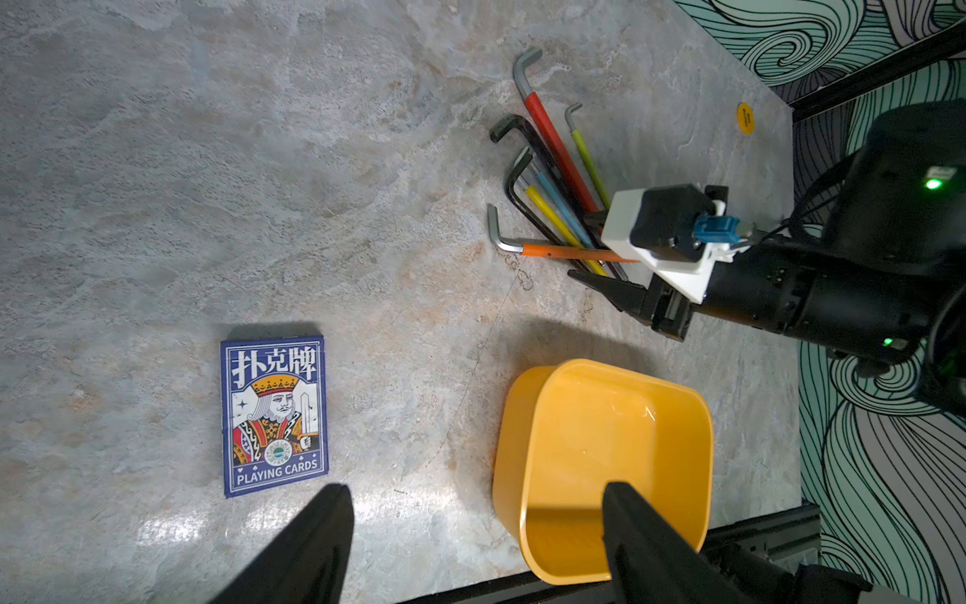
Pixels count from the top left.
The fingertips would draw level with the box @ [601, 449] after a forward move of 200 millimeters.
The lateral offset of the box @ [601, 449] from the gripper fingertips is 136 millimeters right.
